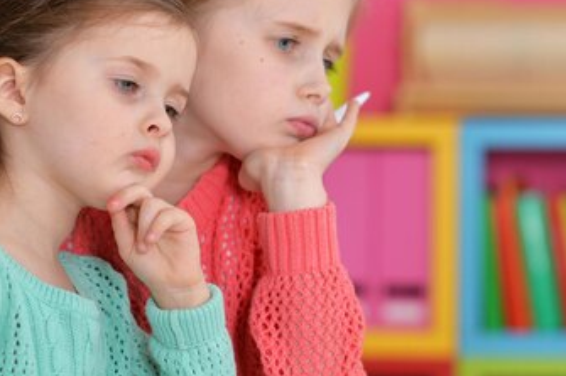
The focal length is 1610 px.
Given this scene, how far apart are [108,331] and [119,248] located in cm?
7

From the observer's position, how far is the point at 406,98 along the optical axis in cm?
312

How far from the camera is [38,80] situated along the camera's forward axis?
123 cm

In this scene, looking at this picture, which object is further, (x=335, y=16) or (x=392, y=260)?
(x=392, y=260)

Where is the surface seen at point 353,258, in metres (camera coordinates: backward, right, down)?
(-3.06, 0.13, 0.13)

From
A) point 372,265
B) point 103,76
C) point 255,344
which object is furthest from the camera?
point 372,265

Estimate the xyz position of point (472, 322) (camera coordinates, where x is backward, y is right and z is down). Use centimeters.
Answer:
(-308, 36, 26)

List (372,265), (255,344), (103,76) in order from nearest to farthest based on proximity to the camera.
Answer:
(103,76)
(255,344)
(372,265)

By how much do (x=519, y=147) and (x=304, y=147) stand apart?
5.64ft

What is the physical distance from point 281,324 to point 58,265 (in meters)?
0.24

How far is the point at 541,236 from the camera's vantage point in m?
3.10

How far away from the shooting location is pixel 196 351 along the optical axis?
1299 mm

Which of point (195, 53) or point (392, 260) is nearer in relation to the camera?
point (195, 53)

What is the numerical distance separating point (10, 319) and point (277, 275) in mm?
335

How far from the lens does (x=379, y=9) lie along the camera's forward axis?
341cm

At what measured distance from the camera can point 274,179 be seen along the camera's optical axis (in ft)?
4.83

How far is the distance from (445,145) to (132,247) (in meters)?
1.82

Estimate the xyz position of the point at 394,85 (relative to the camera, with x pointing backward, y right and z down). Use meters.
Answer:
(-3.40, 0.23, -0.22)

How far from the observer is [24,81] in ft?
4.03

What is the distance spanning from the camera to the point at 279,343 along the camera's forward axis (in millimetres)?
1422

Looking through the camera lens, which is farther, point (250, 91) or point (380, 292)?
point (380, 292)

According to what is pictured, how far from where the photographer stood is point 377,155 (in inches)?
120

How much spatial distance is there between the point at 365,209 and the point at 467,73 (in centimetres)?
33
